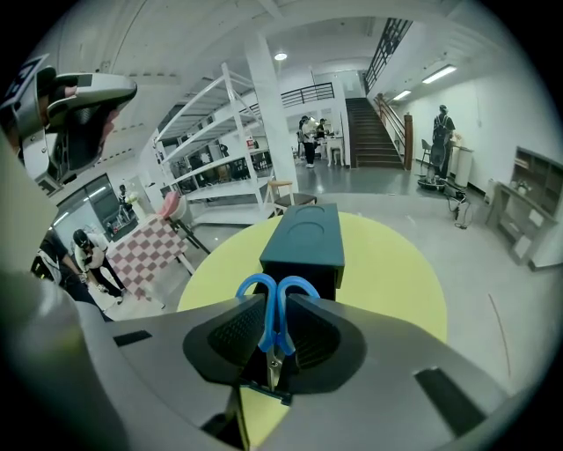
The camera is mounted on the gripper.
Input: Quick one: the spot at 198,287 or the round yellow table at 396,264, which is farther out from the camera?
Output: The spot at 198,287.
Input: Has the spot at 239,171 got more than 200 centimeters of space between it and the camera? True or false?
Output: True.
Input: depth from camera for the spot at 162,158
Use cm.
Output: 370 centimeters.
